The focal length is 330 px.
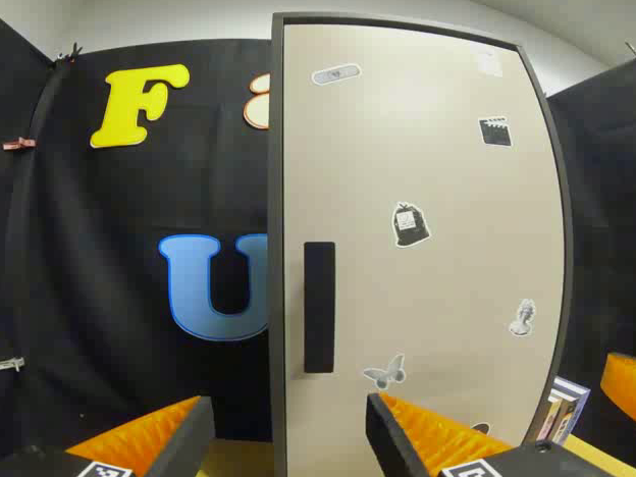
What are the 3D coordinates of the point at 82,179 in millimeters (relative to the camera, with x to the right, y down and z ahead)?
(-664, -196, 737)

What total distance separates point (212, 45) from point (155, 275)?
0.846 metres

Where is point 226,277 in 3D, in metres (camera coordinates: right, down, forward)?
(-0.226, 0.111, 0.782)

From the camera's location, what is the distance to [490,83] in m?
0.358

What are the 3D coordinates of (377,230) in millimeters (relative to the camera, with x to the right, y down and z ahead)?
(64, -9, 342)

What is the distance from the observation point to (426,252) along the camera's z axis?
13.41 inches

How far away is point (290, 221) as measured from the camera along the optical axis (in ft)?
1.133

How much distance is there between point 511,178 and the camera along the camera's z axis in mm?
348

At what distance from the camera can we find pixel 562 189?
341mm

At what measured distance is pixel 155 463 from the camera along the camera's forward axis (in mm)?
74

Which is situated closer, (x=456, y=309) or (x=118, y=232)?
(x=456, y=309)

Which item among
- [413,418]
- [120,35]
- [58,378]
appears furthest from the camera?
[120,35]

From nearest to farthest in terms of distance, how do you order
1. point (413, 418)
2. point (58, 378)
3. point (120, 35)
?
point (413, 418), point (58, 378), point (120, 35)

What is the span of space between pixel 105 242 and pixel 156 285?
20.2 centimetres

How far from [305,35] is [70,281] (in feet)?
2.861

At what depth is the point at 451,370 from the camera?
0.333 metres

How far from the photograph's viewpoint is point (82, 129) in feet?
2.438

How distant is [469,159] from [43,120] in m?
1.150

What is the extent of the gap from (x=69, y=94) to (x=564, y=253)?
1322 millimetres

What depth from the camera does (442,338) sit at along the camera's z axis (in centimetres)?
33.5

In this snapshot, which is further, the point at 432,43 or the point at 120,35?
the point at 120,35

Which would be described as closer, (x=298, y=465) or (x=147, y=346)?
(x=298, y=465)

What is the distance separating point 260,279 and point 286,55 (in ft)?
1.930
